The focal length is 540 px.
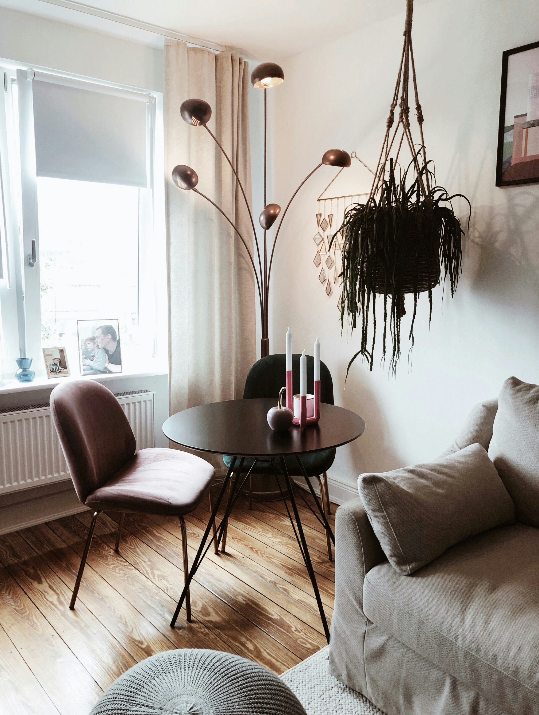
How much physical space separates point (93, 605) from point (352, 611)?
108 centimetres

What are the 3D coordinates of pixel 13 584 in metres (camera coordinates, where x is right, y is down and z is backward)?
(-1.06, 0.94, -2.23)

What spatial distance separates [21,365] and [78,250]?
70 cm

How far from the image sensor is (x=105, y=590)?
2199 mm

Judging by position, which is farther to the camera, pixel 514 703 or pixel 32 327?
pixel 32 327

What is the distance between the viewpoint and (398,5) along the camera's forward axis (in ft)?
8.18

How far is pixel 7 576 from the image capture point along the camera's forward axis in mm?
2287

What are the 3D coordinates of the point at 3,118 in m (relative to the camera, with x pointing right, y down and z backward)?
(-1.30, -1.17, -2.62)

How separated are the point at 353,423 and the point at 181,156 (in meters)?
1.79

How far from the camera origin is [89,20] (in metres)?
2.61

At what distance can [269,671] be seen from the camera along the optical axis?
125 centimetres

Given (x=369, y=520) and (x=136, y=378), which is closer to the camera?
(x=369, y=520)

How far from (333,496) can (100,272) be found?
1851mm

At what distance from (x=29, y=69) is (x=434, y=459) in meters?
2.66

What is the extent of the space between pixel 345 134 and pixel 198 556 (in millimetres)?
2235

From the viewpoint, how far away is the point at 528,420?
1.74 m

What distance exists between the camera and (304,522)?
9.27 feet

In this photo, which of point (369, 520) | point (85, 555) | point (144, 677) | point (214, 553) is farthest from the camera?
point (214, 553)

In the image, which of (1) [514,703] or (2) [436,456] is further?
(2) [436,456]

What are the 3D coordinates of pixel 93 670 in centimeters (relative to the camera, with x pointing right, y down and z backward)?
(-58, 102, -176)

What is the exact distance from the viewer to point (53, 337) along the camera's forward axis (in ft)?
9.41

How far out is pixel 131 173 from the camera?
9.84ft

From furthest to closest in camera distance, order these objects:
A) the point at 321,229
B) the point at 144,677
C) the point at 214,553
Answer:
the point at 321,229
the point at 214,553
the point at 144,677
